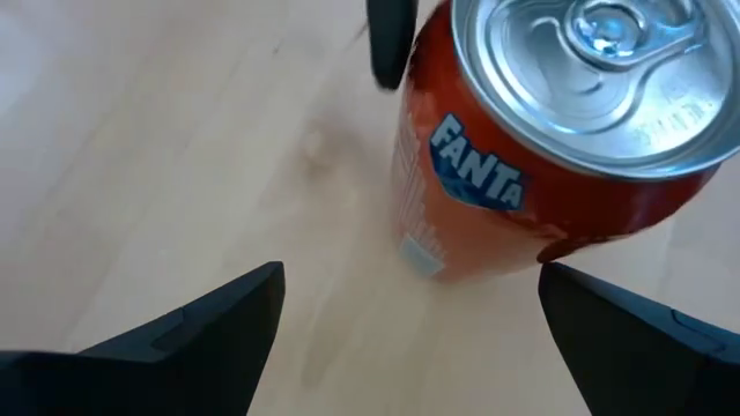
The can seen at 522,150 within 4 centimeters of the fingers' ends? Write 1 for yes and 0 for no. 0
